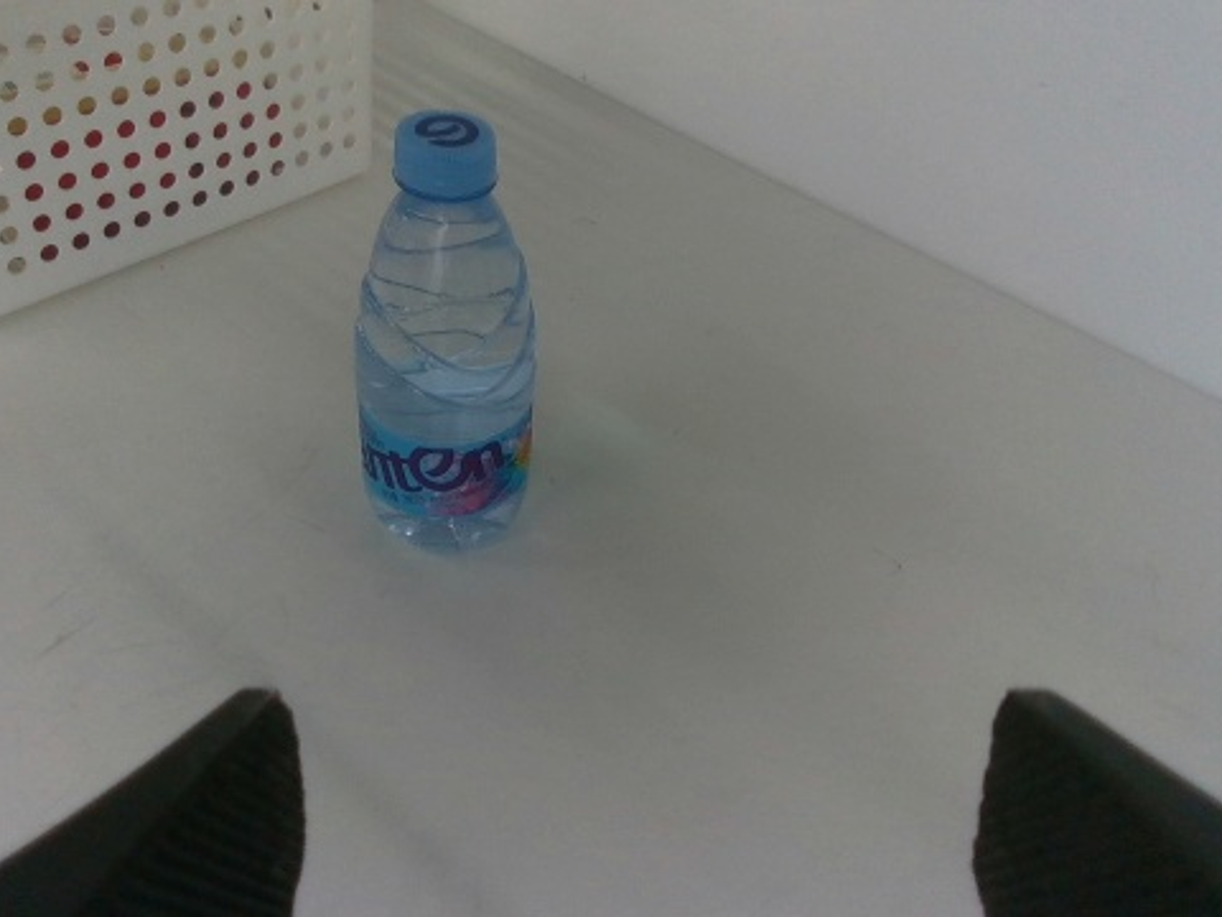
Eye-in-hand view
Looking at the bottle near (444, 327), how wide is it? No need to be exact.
6cm
